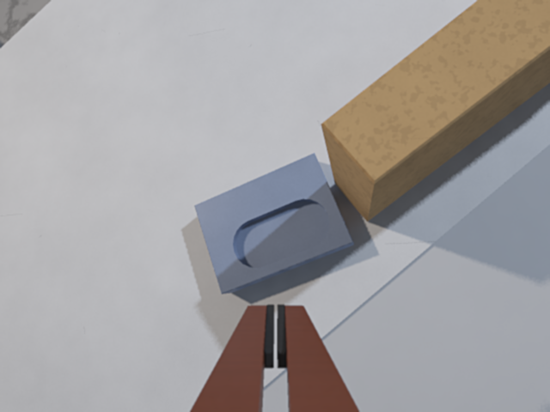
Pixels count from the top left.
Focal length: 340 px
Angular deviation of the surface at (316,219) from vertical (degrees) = 90
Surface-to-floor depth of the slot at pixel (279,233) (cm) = 0.6
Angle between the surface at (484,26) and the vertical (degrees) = 90
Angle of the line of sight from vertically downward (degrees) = 18
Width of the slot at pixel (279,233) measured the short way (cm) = 2.8
